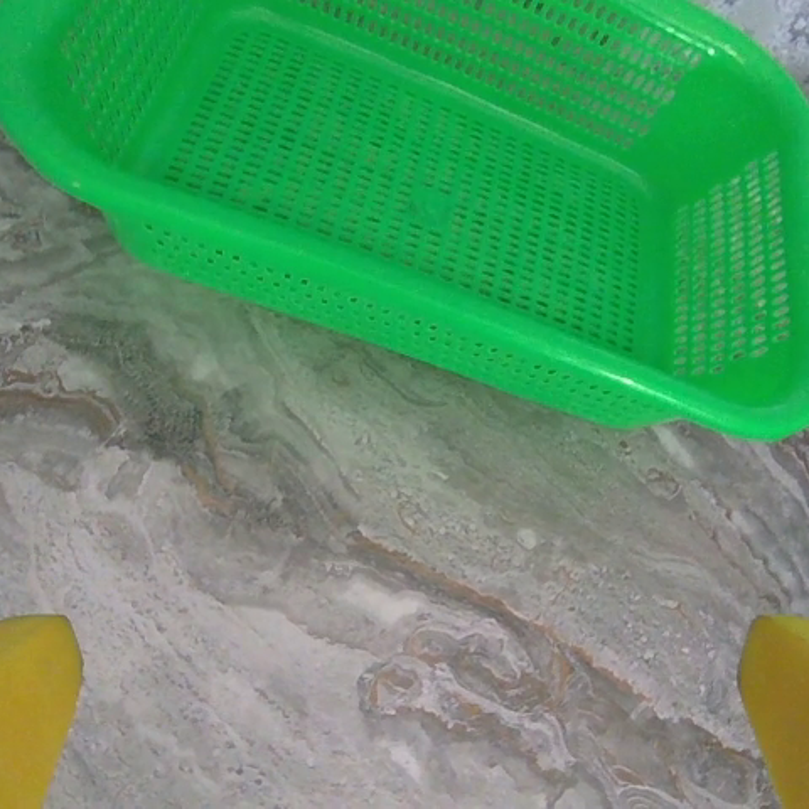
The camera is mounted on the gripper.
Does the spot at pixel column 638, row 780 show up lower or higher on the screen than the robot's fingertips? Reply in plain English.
In the camera image, the spot at pixel column 638, row 780 appears lower than the robot's fingertips.
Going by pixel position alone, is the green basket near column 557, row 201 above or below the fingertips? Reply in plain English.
The green basket near column 557, row 201 appears above the fingertips in the photo.
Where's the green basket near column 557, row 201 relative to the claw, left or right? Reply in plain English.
The lateral correction needed for the green basket near column 557, row 201 is to the right.
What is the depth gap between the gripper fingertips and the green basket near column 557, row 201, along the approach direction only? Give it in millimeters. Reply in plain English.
Along the gripper's pointing direction, the green basket near column 557, row 201 lies ahead of the fingertips by 362 millimeters.
